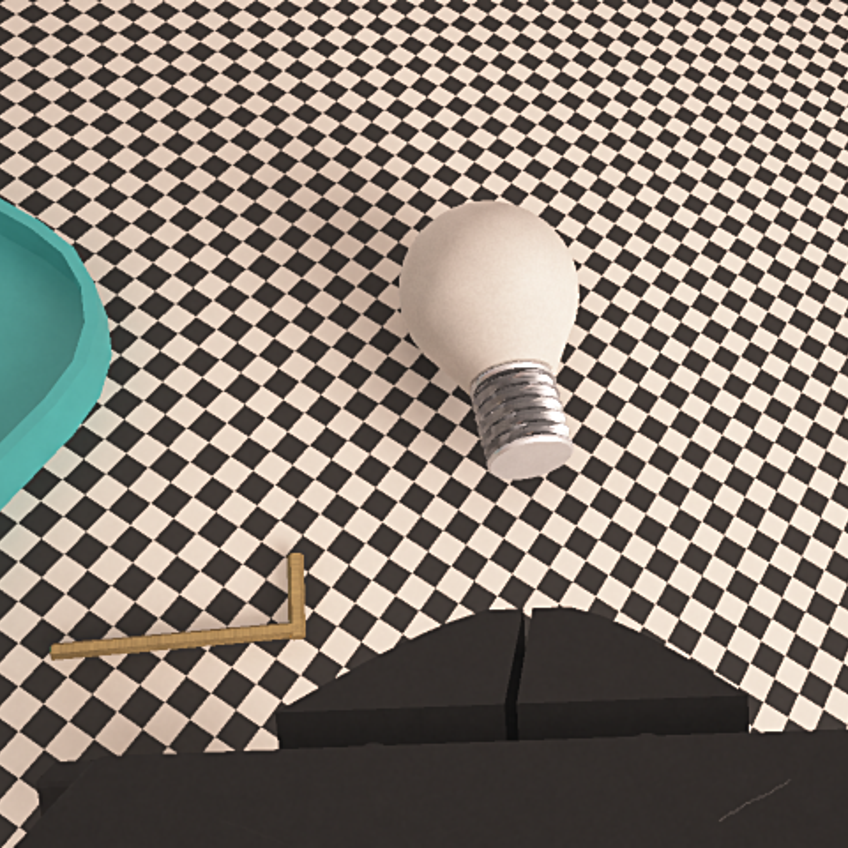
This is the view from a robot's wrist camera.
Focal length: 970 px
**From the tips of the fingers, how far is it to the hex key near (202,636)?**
approximately 0.123 m

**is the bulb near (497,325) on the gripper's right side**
no

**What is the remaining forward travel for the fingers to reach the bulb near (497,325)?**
approximately 0.109 m

